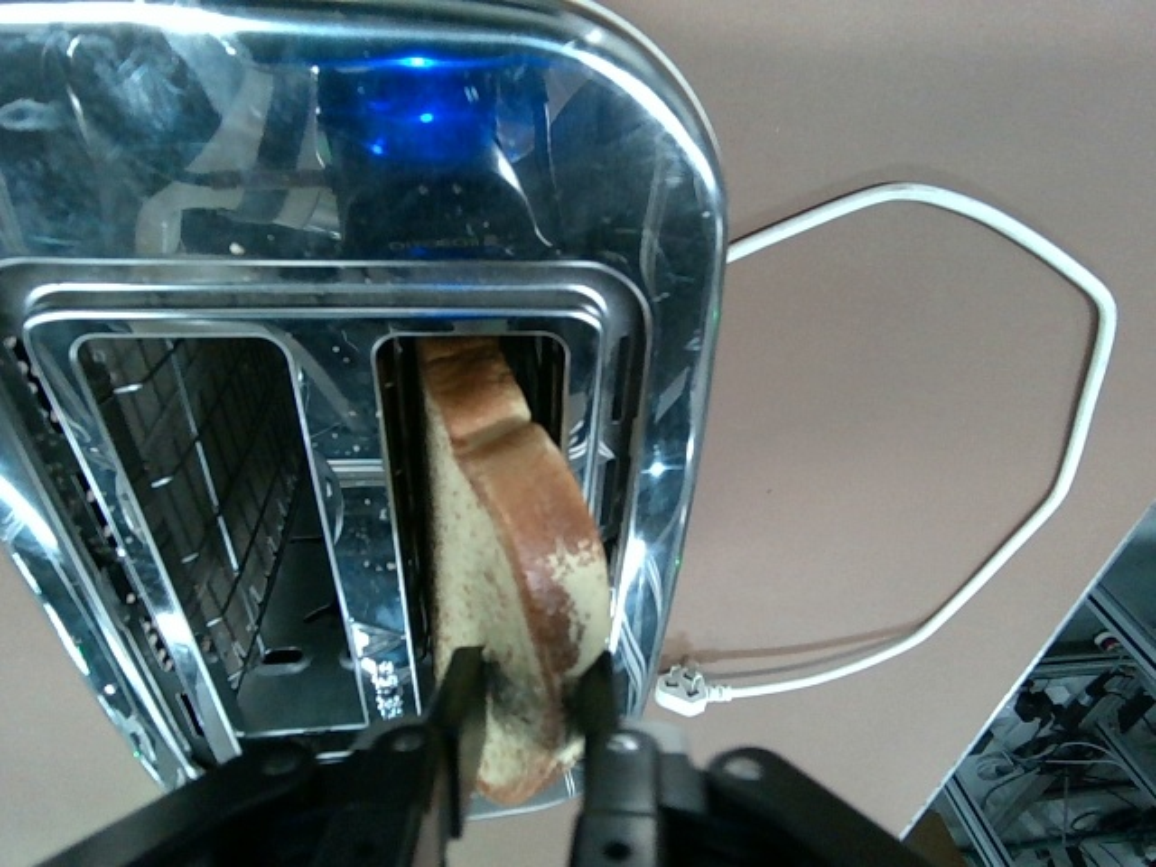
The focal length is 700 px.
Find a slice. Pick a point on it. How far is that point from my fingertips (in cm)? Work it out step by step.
Where the fingertips would meet: pixel (536, 691), depth ≈ 16.4 cm
Slice: pixel (515, 544), depth ≈ 12.8 cm
Forward = object depth - fingertip depth = 12.8 - 16.4 = -3.6 cm
Right of the fingertips ≈ -0.1 cm
Down from the fingertips ≈ -4.0 cm
Total distance = sqrt(forward^2 + right^2 + down^2) = sqrt((-3.6)^2 + (-0.1)^2 + (-4.0)^2) = 5.4 cm
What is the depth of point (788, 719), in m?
0.570
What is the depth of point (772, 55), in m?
0.275
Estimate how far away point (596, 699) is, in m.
0.135
